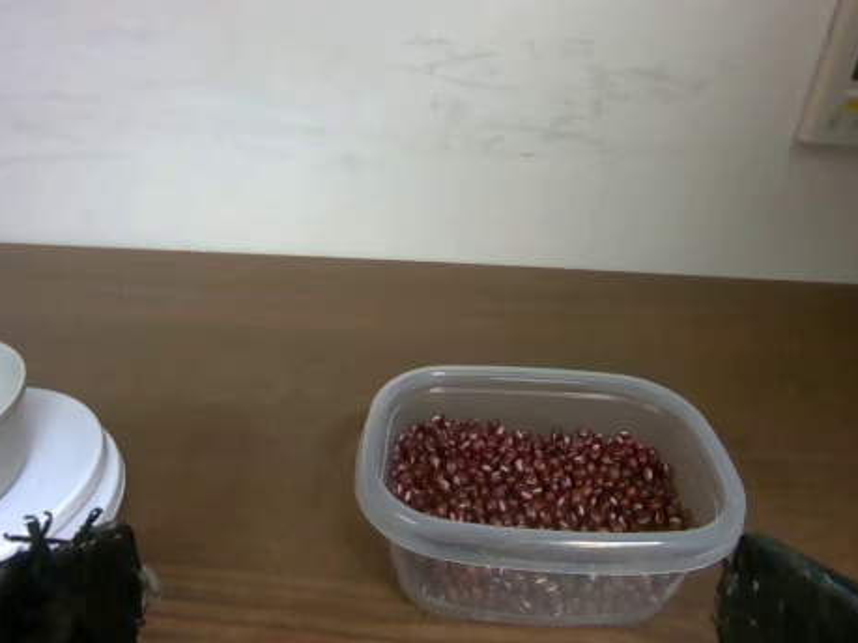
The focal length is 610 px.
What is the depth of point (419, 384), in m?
0.305
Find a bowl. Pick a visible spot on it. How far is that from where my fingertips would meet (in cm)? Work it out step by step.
Where the fingertips would meet: at (438, 558), depth ≈ 9.5 cm
Bowl: at (516, 576), depth ≈ 23.8 cm
Forward = object depth - fingertip depth = 23.8 - 9.5 = 14.3 cm
Right of the fingertips ≈ 3.1 cm
Down from the fingertips ≈ 6.0 cm
Distance = sqrt(forward^2 + right^2 + down^2) = sqrt(14.3^2 + 3.1^2 + 6.0^2) = 15.8 cm
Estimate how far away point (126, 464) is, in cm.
34.9
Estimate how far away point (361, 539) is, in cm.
31.0
